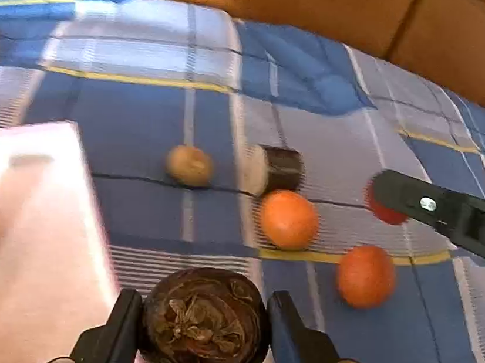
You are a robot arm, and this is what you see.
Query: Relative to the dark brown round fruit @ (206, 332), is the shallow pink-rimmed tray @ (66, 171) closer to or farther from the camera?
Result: farther
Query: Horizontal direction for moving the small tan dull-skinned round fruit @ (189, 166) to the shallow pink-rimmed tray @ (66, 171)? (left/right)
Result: left
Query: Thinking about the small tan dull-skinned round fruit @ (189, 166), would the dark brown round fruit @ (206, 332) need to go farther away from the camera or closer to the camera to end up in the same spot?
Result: farther
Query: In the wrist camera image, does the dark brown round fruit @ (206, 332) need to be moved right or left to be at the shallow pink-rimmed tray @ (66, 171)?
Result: left
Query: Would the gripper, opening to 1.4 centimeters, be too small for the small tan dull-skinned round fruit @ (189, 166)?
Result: yes
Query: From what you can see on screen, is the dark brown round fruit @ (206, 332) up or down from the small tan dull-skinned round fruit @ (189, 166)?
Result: down
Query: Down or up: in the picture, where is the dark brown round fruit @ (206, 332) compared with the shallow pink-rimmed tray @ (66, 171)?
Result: down
